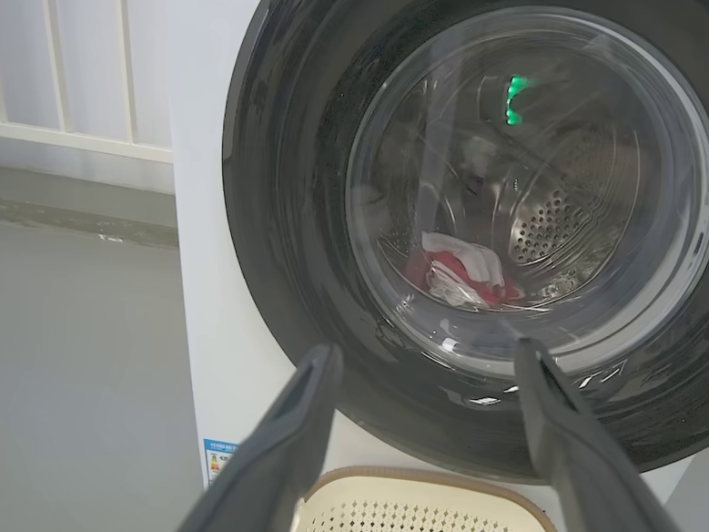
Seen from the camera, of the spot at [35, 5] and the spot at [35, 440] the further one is the spot at [35, 5].
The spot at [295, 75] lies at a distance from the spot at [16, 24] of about 110 centimeters.
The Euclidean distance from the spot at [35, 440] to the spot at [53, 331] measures 27 centimeters.
